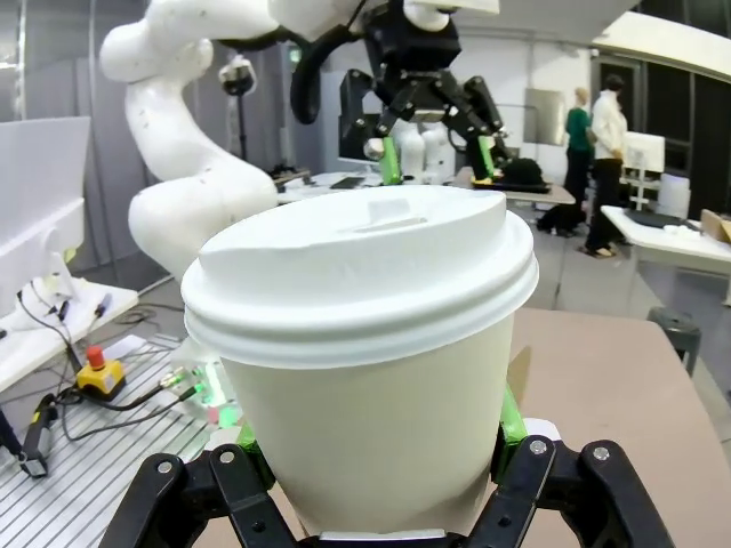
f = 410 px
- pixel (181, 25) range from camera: 51 cm.
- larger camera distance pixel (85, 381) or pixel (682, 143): Pixel (682, 143).
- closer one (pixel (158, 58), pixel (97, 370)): Pixel (158, 58).
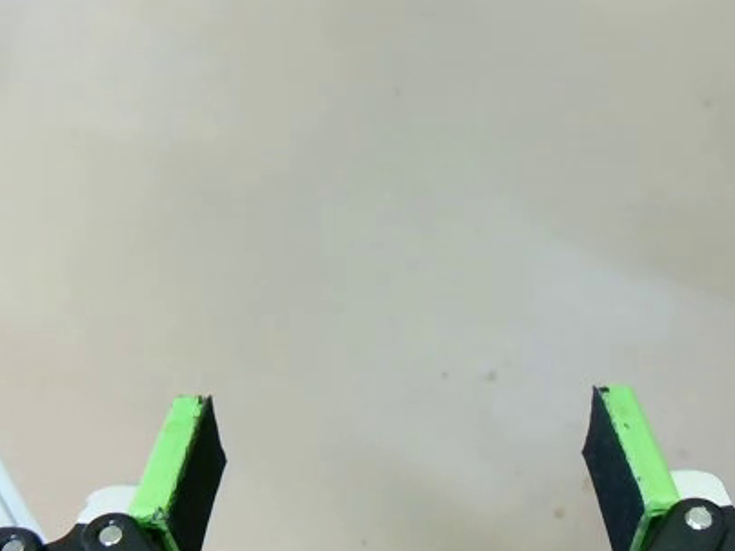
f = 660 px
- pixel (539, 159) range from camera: 38 cm.
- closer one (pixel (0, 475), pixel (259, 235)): Pixel (259, 235).
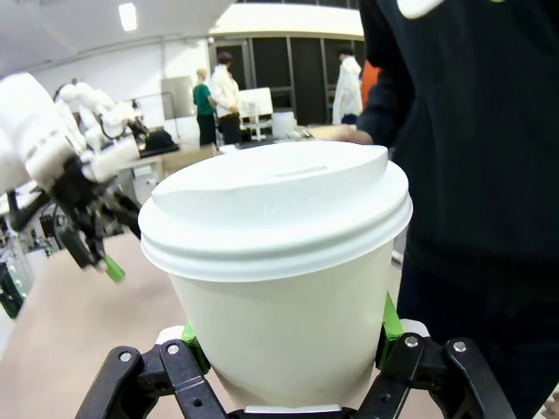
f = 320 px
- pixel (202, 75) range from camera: 463 cm.
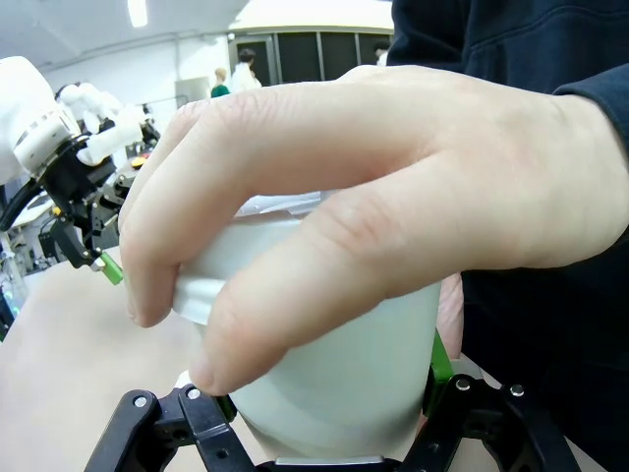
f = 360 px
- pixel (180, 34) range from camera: 518 cm.
